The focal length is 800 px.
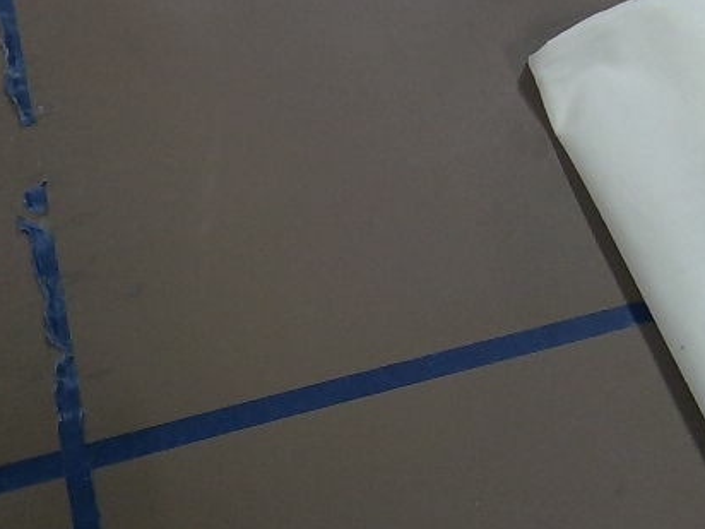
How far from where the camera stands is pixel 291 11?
0.376 meters

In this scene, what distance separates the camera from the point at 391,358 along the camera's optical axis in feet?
1.069

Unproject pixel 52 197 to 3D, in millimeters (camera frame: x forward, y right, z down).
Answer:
(335, -125, -28)

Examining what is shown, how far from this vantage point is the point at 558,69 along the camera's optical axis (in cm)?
37.1

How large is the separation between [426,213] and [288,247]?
63 mm

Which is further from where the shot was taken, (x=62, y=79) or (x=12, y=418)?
(x=62, y=79)

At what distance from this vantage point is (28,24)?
0.360 m

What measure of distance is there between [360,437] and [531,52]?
201 millimetres

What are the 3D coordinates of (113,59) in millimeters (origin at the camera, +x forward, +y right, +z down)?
(359, -107, -92)

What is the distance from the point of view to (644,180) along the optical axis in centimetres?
35.4

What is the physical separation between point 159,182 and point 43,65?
7.7cm

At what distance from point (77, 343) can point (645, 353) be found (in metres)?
0.234

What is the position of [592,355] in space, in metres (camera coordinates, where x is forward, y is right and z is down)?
(0.335, 0.102, 0.038)

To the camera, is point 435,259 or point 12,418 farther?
point 435,259

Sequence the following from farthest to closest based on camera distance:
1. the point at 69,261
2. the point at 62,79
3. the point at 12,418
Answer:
the point at 62,79 → the point at 69,261 → the point at 12,418

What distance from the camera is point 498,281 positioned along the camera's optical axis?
0.341 meters

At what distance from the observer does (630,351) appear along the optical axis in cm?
33.6

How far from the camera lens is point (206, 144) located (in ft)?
1.146

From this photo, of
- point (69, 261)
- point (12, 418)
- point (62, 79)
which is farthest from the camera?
point (62, 79)

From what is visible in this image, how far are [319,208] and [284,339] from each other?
6.0 cm

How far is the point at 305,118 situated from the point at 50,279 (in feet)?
0.420

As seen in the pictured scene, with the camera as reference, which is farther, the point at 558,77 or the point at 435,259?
the point at 558,77

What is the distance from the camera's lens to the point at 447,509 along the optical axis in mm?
308
